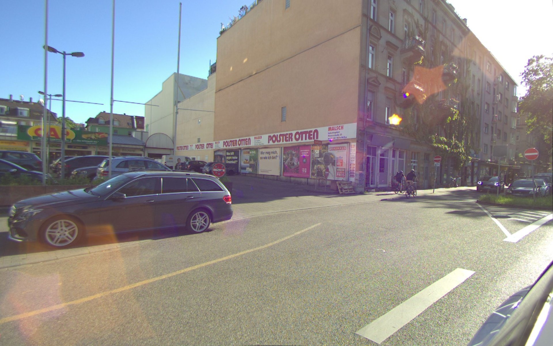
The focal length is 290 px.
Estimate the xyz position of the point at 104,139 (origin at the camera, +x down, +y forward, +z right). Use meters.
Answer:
(-4.79, 46.61, -27.49)

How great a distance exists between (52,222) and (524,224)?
12.4 m

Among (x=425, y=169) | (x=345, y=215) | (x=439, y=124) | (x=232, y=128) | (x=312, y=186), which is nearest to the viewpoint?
(x=345, y=215)

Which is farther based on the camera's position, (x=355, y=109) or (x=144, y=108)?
(x=144, y=108)

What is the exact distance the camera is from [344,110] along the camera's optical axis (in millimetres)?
20427

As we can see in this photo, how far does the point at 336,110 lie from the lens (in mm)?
20989

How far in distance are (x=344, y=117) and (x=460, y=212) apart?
428 inches

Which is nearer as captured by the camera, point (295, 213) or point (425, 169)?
point (295, 213)

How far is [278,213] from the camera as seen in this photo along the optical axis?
1053cm

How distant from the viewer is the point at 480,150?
125 ft

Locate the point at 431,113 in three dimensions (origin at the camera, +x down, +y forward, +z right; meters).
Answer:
(-5.14, 27.03, 15.05)

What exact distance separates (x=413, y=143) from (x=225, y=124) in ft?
71.8

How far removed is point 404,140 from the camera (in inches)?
923

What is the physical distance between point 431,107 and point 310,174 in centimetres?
1409

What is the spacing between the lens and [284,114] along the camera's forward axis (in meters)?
26.4

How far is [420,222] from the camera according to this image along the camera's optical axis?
8971 millimetres

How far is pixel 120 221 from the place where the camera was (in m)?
6.24

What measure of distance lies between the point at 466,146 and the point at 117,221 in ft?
127

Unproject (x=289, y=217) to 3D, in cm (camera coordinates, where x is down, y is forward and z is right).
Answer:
(154, 959, 56)

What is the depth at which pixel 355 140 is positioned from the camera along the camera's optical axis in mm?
19558

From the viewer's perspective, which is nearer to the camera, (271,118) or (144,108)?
(271,118)

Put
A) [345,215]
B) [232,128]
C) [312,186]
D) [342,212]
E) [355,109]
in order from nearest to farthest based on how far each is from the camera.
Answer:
[345,215], [342,212], [355,109], [312,186], [232,128]

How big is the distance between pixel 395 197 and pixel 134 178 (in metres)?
15.0
